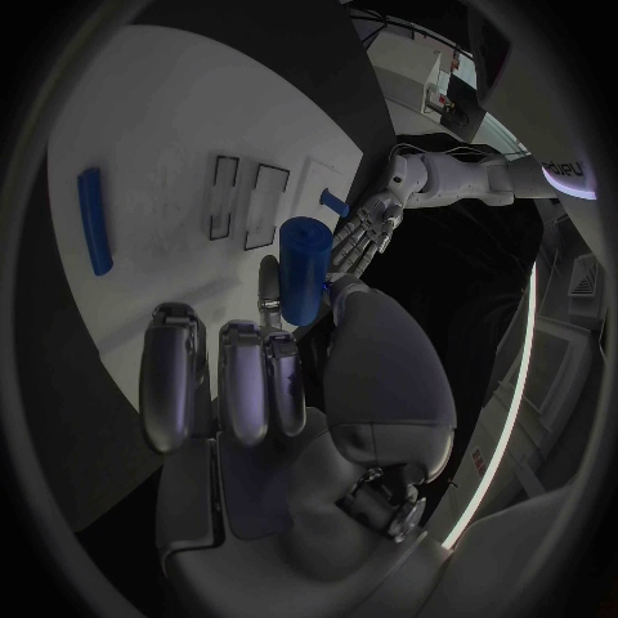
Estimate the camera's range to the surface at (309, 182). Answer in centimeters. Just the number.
20.1
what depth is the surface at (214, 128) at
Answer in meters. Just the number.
0.089
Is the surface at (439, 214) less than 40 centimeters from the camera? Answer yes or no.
No
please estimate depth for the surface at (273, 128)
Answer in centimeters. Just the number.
12.5
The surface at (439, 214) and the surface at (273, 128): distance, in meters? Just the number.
1.366
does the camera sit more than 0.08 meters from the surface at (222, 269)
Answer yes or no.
Yes
